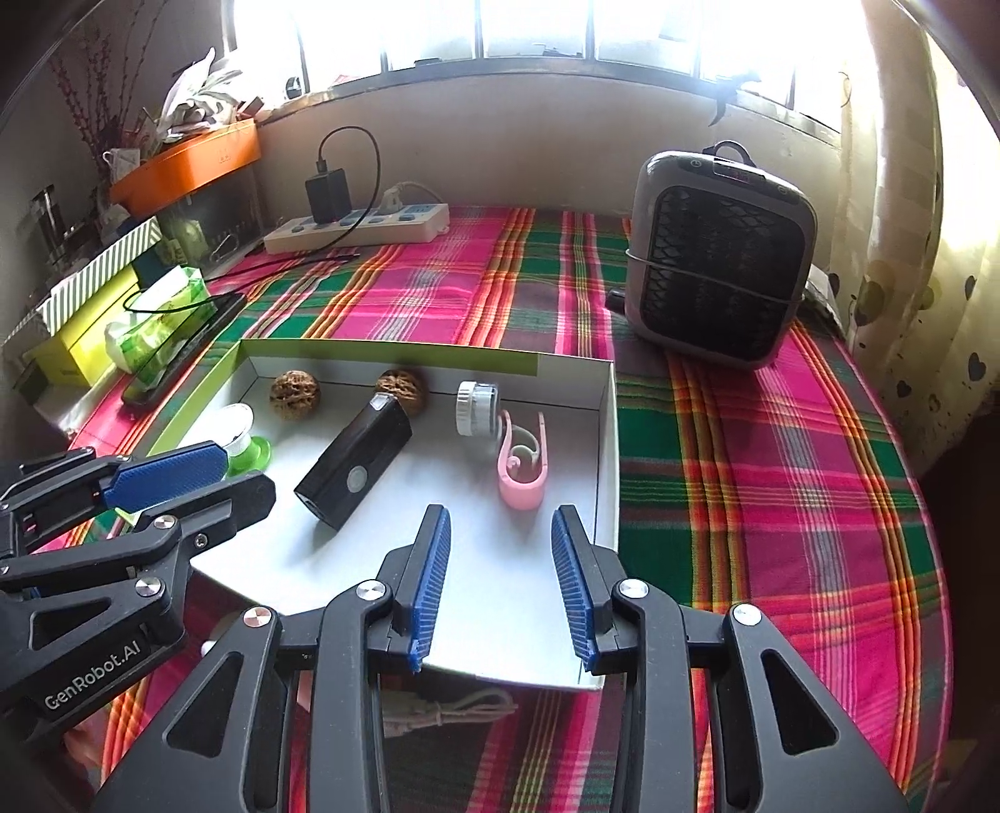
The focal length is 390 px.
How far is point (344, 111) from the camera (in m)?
0.388
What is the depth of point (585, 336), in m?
0.257
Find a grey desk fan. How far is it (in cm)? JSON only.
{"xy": [724, 235], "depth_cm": 17.0}
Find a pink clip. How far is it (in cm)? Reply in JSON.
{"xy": [522, 464], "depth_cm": 17.2}
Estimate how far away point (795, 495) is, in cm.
16.2
